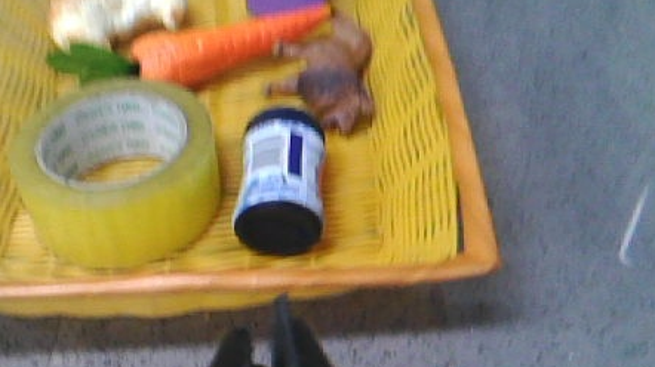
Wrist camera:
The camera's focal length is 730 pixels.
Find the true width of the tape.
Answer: 0.102m
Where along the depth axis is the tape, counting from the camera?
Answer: 0.365m
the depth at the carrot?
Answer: 0.479m
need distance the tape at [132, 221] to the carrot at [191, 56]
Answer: 0.154m
